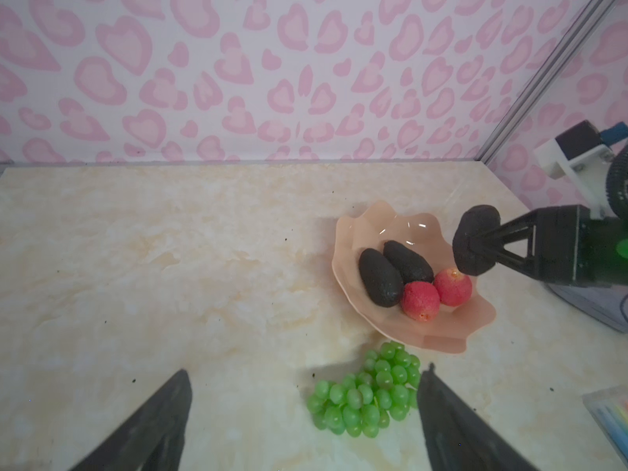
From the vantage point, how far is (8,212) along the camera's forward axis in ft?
1.272

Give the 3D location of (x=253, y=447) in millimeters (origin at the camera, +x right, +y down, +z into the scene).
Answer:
(-67, 217, 288)

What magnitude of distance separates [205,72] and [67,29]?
0.189 metres

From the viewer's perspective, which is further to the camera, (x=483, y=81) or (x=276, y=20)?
(x=483, y=81)

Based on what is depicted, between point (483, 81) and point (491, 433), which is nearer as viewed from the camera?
point (491, 433)

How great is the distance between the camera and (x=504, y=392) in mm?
388

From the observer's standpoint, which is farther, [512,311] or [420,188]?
[420,188]

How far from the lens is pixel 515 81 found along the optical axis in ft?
2.227

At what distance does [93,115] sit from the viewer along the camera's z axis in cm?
45.4

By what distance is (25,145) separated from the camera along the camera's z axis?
45.3 centimetres

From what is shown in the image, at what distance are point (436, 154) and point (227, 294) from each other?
2.282 feet

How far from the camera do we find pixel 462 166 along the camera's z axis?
76.4 cm

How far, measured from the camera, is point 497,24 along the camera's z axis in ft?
1.842

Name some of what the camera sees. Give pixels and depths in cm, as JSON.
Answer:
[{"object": "grapes", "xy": [367, 391], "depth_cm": 29.7}]

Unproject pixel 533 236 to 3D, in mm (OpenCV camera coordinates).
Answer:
(230, 1, 288)

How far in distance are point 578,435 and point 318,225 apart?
465 mm

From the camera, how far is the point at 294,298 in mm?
405

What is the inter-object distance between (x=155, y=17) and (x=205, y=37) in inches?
2.83
